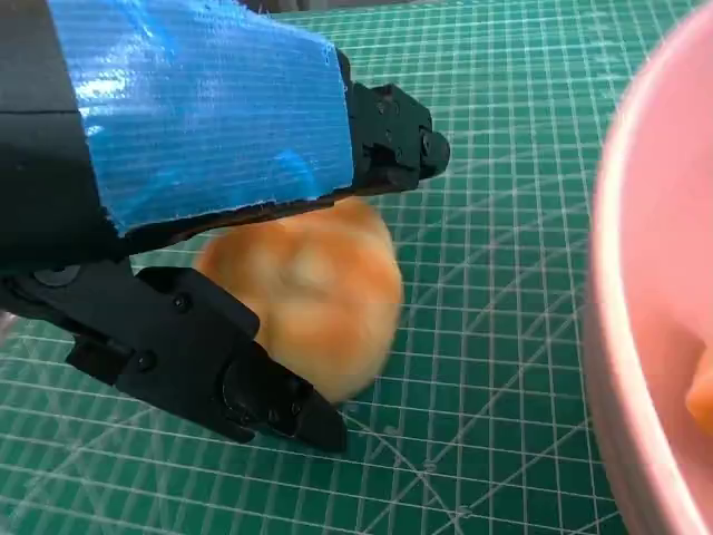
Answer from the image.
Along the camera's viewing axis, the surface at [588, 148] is 196 millimeters out.
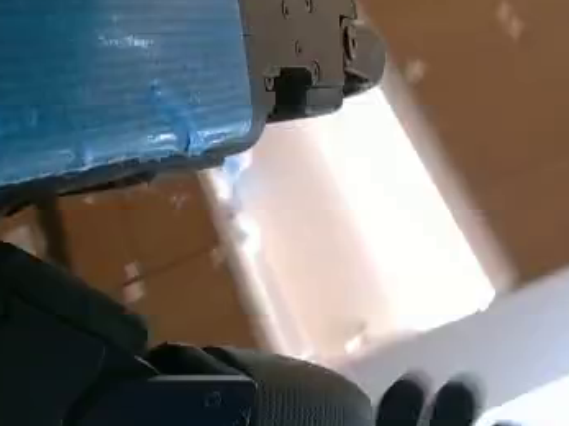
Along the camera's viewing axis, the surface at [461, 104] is 1907 millimeters out.
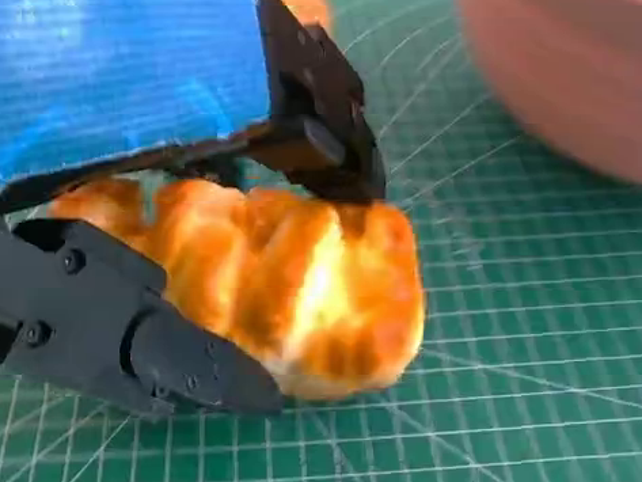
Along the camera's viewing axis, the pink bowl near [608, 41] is 152 millimeters out.
